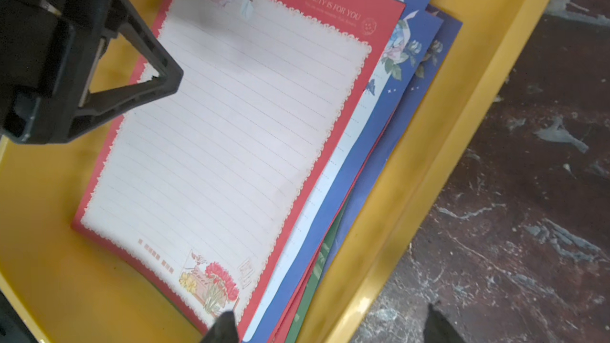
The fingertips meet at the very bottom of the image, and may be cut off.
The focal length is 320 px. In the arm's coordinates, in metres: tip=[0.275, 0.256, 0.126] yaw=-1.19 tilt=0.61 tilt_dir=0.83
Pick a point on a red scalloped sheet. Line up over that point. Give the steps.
Red scalloped sheet: at (235, 130)
Where the gripper would land: (360, 280)
Error right in the picture ≈ -0.102 m
Error up in the picture ≈ 0.071 m
Picture right, in the arm's axes = (cos(yaw), sin(yaw)) = (cos(-1.19), sin(-1.19)) = (0.372, -0.928)
Picture up, in the arm's axes = (-sin(yaw), cos(yaw)) = (0.928, 0.372)
Move = error right × picture right + error up × picture up = -0.102 × (0.372, -0.928) + 0.071 × (0.928, 0.372) = (0.028, 0.121) m
New position = tip + move = (0.275, 0.256) + (0.028, 0.121) = (0.303, 0.377) m
Length of the move = √(0.028² + 0.121²) = 0.124 m
Lined up before moving (within 0.02 m)? 0.124 ≥ 0.02, so no
